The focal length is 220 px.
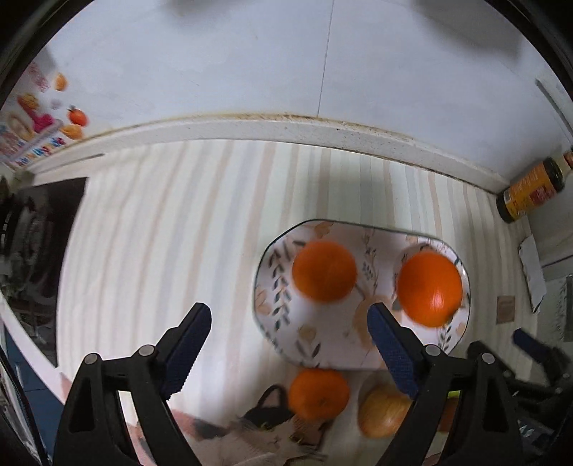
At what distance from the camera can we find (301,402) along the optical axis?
171 millimetres

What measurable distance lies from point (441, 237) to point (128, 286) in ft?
1.472

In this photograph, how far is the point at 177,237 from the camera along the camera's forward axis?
0.261 metres

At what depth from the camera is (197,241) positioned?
26.0 cm

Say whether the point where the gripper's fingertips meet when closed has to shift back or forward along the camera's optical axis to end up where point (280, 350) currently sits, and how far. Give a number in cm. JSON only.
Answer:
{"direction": "forward", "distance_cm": 6.8}

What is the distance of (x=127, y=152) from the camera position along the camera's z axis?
30.6 centimetres

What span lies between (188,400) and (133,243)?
224 millimetres

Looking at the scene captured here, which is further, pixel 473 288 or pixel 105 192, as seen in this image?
pixel 105 192

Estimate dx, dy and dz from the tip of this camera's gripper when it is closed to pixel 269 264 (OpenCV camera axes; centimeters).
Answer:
(-1.9, -1.3, 9.8)

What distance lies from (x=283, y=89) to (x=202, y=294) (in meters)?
0.269

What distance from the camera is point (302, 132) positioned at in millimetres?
280

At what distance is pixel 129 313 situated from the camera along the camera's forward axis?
23.0cm

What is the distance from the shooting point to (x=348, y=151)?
305 millimetres

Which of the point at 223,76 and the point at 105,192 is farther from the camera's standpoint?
the point at 105,192

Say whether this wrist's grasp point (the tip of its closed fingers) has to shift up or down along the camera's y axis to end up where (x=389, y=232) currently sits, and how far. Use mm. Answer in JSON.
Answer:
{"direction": "up", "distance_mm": 48}

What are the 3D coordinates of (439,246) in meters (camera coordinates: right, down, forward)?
(0.193, 0.003, 0.233)

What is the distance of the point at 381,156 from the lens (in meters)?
0.301

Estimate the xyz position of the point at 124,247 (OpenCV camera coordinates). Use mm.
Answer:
(-240, 6, 256)

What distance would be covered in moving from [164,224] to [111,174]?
0.617 feet

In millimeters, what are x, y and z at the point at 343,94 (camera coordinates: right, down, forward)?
(68, -182, 218)

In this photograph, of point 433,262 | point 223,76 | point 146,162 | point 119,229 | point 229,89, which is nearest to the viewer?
point 433,262

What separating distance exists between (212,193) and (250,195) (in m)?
0.054

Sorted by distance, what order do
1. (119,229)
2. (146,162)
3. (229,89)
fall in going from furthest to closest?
(146,162), (119,229), (229,89)

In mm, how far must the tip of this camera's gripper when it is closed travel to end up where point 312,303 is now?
110

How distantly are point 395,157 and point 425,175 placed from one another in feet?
0.198

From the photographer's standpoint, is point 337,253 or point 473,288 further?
point 473,288

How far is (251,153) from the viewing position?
298 millimetres
